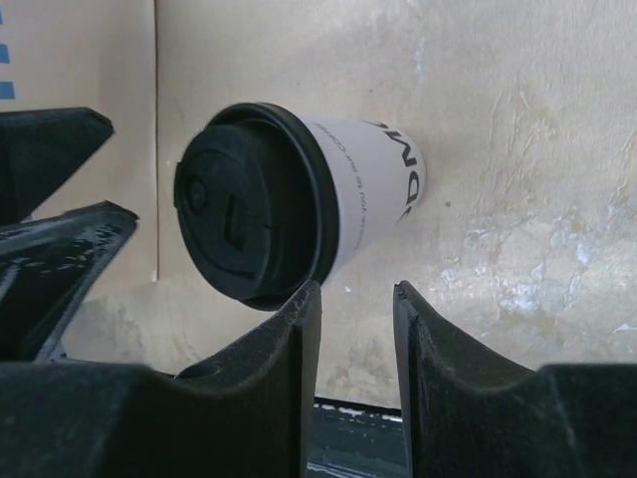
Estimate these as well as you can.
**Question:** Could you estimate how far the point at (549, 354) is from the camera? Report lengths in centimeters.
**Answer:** 23.7cm.

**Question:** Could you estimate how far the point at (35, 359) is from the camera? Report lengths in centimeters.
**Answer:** 16.5cm.

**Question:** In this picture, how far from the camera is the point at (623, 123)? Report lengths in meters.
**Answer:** 0.188m.

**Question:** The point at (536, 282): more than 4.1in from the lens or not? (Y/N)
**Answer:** Y.

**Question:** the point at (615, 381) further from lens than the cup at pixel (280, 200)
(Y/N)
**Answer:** N.

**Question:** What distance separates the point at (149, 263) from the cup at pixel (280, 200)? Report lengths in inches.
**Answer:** 13.4in.

